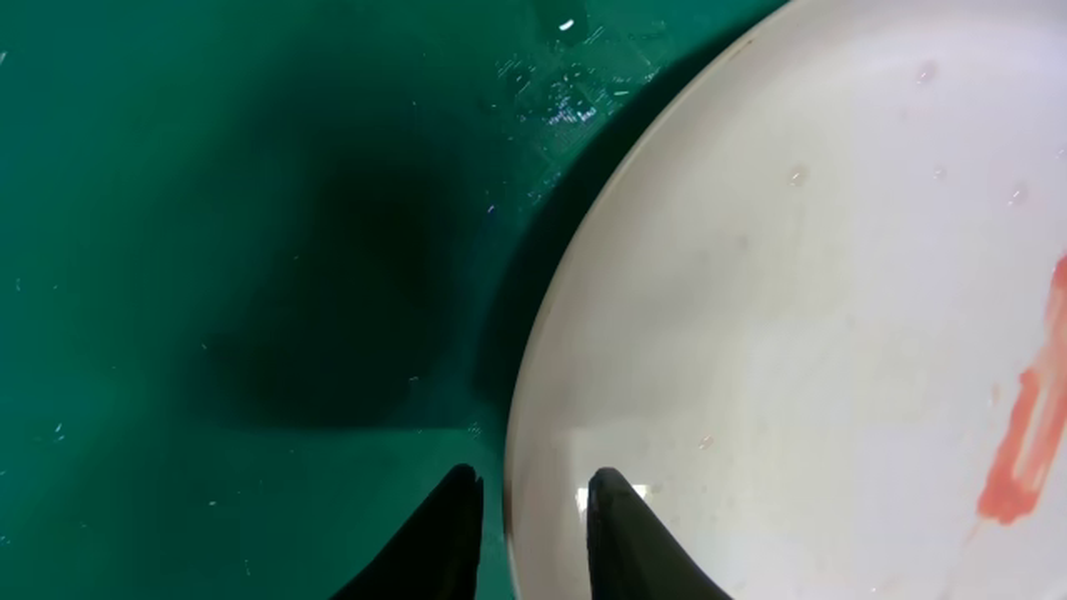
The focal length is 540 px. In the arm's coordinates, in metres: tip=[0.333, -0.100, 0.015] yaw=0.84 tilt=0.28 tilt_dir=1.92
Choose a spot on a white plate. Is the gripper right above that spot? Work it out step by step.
White plate: pixel (794, 330)
Going straight down, the gripper lands at: (526, 468)
Offset right in the picture ≈ 0.054 m
Offset up in the picture ≈ 0.025 m
Picture right, in the arm's axes = (cos(yaw), sin(yaw)) = (cos(0.84), sin(0.84)) = (0.667, 0.745)
Picture up, in the arm's axes = (-sin(yaw), cos(yaw)) = (-0.745, 0.667)
Move = offset right × picture right + offset up × picture up = 0.054 × (0.667, 0.745) + 0.025 × (-0.745, 0.667) = (0.017, 0.057) m
New position = tip + move = (0.333, -0.100) + (0.017, 0.057) = (0.350, -0.043) m
Distance to move = √(0.017² + 0.057²) = 0.059 m
Lined up (within 0.02 m)? 0.059 ≥ 0.02, so no
